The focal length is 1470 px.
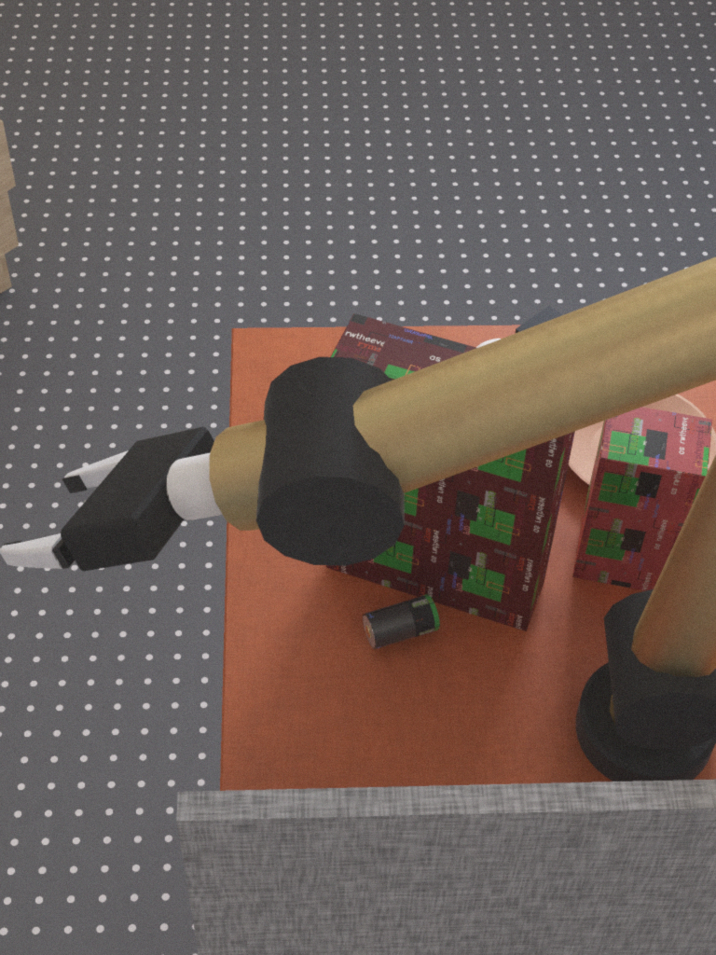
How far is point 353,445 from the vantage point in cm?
86.7

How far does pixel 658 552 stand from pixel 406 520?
230 mm

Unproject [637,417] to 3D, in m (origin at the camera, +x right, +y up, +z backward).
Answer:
(0.238, 0.051, -1.254)

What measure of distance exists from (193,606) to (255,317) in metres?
0.667

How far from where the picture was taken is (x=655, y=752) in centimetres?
120.4

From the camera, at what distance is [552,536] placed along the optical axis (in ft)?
4.211

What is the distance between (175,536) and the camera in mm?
2456

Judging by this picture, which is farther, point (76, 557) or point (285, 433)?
point (76, 557)

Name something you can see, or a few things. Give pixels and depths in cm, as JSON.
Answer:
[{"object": "box", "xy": [640, 495], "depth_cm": 124.9}]

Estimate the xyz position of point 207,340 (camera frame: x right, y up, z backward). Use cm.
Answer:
(-28.2, 25.6, -274.8)

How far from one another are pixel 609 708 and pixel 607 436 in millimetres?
227

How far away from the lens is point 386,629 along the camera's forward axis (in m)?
1.281

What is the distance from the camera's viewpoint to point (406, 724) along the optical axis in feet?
4.118

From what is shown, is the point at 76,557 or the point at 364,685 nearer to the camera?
the point at 76,557

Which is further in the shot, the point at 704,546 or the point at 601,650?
the point at 601,650

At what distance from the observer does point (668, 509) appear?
1255mm

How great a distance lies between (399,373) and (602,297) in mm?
1783

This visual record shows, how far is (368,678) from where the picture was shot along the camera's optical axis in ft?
4.210
